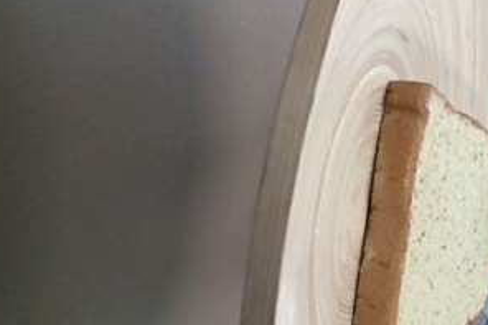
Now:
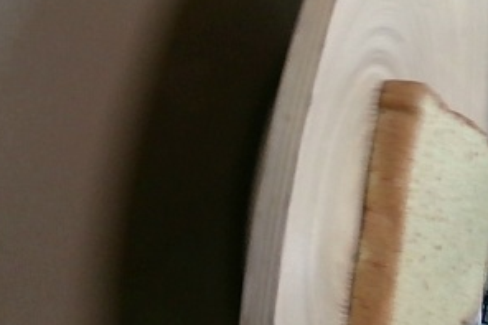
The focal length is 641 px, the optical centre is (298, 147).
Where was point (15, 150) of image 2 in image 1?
[162, 136]
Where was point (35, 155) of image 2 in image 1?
[166, 138]
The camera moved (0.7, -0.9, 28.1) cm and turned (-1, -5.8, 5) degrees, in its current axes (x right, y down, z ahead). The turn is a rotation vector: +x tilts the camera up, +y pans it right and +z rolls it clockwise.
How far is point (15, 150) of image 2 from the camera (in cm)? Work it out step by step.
In image 1: (162, 136)
Lens distortion: small
Corrected for the turn = (162, 136) rotated by (1, 5.8, -5) degrees = (228, 134)
Disparity in x = 228 - 15 = 213 px
Pixels from centre = 228 - 298 = -70 px
Depth = (focal length · move right - pixels from centre · move ahead) / disparity = (641 · 0.7 - (-70) · 28.1) / 213 = (448.7 - (-1967)) / 213 = 2415.7 / 213 = 11.3 cm
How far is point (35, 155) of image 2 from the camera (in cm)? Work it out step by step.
In image 1: (166, 138)
Lens distortion: small
Corrected for the turn = (166, 138) rotated by (1, 5.8, -5) degrees = (232, 136)
Disparity in x = 232 - 35 = 197 px
Pixels from centre = 232 - 298 = -66 px
Depth = (focal length · move right - pixels from centre · move ahead) / disparity = (641 · 0.7 - (-66) · 28.1) / 197 = (448.7 - (-1854.6)) / 197 = 2303.3 / 197 = 11.7 cm
